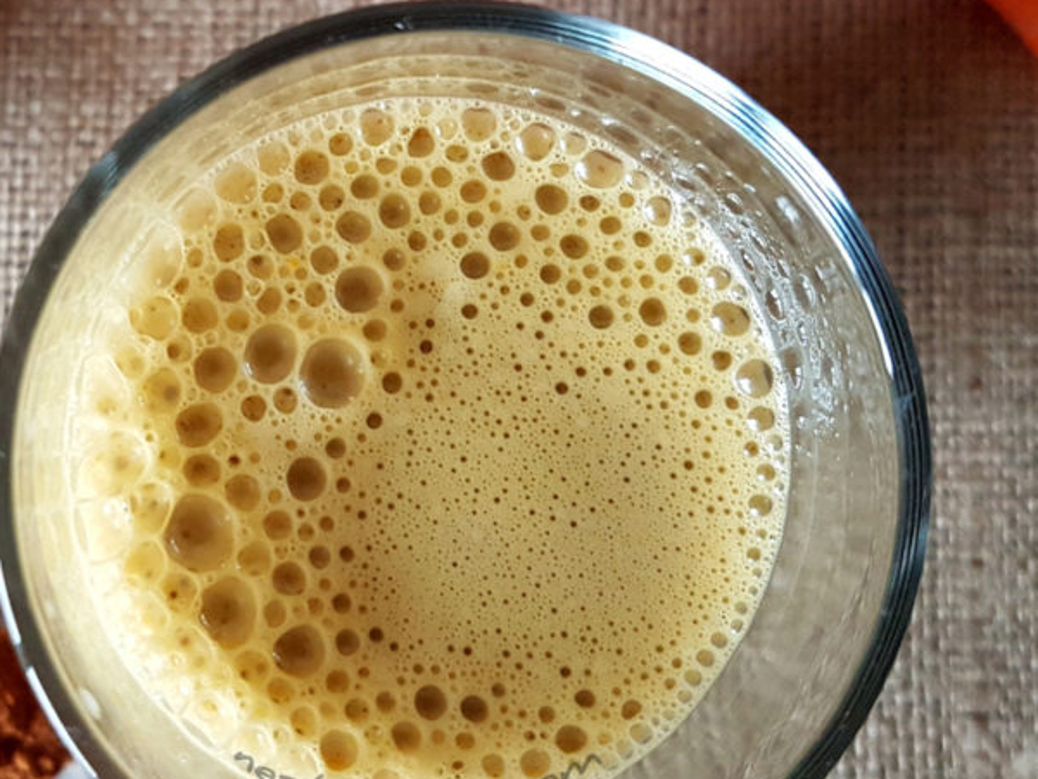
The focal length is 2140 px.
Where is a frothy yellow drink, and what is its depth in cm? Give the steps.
Pixel: (424, 451)
Opposite edges: (63, 415), (784, 494)
Span in the image = sqrt((784 - 63)^2 + (494 - 415)^2) = 725 px
Physical span ≈ 8.0 cm
Distance = focal length * physical span / span in the image = 2140 * 8.0 / 725 = 23.6 cm
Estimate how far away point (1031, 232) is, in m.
0.267
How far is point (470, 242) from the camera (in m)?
0.235
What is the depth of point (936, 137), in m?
0.267
